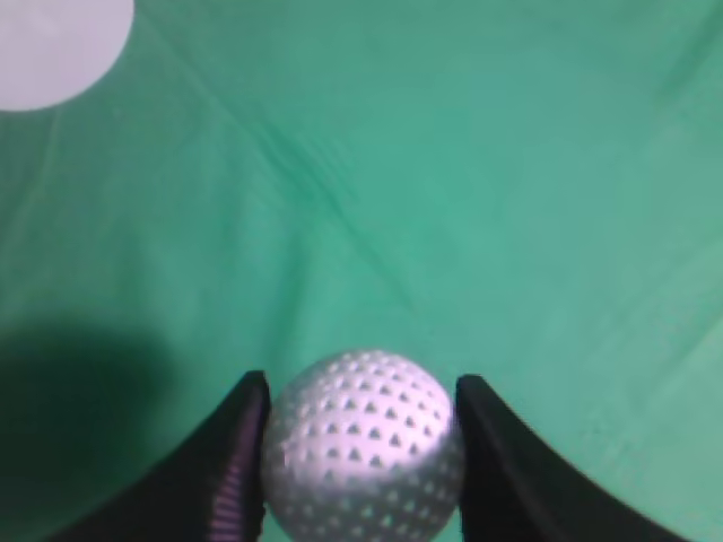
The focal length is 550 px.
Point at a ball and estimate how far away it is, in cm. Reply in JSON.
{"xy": [364, 444], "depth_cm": 9.2}
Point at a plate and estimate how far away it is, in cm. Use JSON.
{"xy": [51, 45], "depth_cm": 33.1}
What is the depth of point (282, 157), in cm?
30.0
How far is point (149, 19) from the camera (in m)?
0.339
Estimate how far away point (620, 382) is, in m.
0.250
